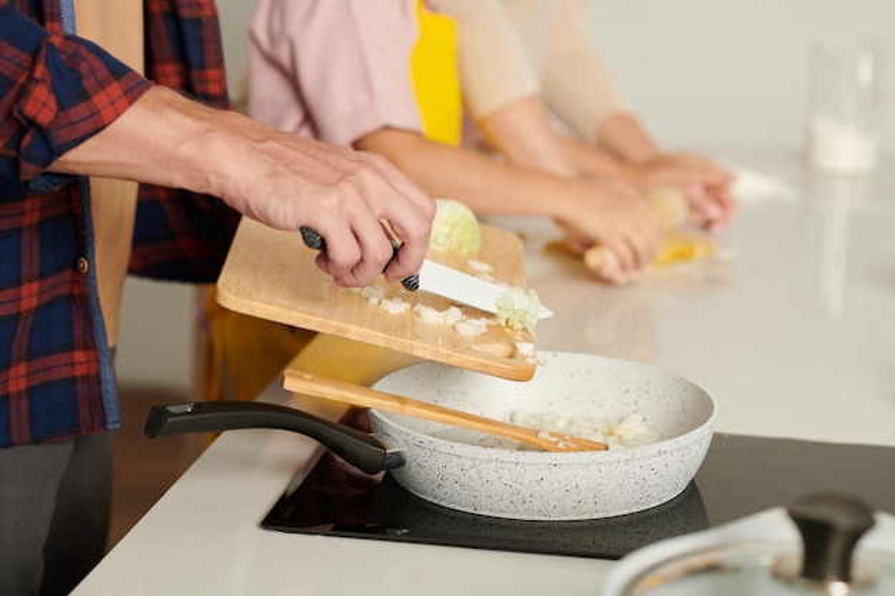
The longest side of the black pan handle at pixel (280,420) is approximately 0.2 m.
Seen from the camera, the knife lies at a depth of 1.5 m.
